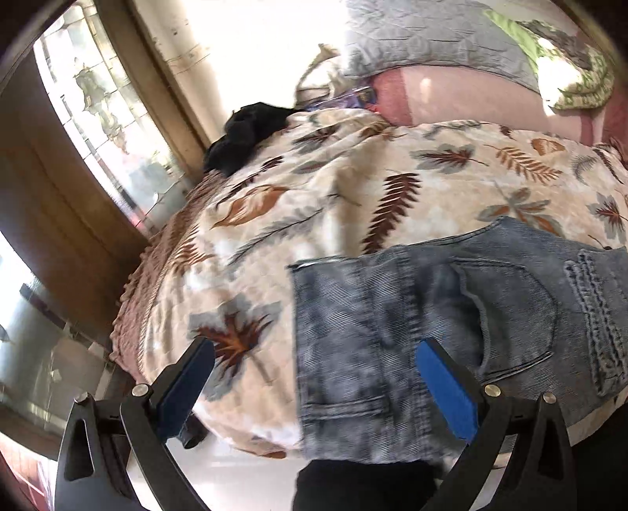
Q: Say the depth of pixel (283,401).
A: ~211 mm
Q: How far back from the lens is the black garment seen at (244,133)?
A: ~622 mm
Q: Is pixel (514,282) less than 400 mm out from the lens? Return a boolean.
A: True
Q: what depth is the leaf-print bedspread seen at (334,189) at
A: ~339 mm
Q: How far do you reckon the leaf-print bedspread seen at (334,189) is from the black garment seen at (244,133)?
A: ~473 mm
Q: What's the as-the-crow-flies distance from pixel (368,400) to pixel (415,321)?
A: ~75 mm
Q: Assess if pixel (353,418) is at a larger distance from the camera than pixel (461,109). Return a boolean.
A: False
